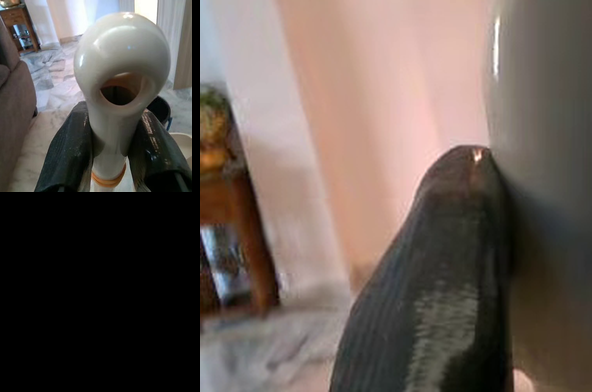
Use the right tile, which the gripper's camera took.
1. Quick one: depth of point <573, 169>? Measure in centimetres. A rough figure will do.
8 centimetres.
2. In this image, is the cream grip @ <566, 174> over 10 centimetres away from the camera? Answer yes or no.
No.
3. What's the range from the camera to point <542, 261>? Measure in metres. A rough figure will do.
0.09 metres.
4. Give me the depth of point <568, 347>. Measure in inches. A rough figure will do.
4 inches.
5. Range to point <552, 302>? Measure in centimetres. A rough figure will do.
9 centimetres.
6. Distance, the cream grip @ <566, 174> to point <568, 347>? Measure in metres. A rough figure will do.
0.03 metres.
